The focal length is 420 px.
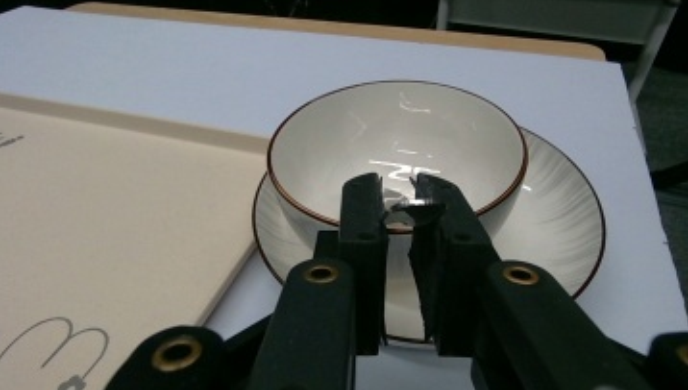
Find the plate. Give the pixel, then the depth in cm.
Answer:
[560,214], 23.2 cm

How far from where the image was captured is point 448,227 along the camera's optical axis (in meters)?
0.084

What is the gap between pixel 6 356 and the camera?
0.758 feet

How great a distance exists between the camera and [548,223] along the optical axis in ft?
0.767

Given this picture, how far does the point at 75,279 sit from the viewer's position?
266 mm

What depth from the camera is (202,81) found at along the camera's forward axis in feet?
1.487

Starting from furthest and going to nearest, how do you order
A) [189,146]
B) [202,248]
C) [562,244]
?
1. [189,146]
2. [202,248]
3. [562,244]

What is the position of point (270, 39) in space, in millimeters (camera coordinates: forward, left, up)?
(524, 92, 194)

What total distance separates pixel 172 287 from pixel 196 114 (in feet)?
0.667

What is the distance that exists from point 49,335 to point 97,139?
0.665 feet

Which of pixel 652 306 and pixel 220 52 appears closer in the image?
pixel 652 306

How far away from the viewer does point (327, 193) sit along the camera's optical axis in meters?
0.258

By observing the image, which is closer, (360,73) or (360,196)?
(360,196)

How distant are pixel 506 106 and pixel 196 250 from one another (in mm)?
286

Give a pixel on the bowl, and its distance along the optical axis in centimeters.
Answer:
(396, 145), 26.9 centimeters

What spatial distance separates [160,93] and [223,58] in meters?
0.089

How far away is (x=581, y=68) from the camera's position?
0.416 m

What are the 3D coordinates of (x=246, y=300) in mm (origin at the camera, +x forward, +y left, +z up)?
(243, 56, -61)

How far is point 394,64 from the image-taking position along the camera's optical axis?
450 millimetres
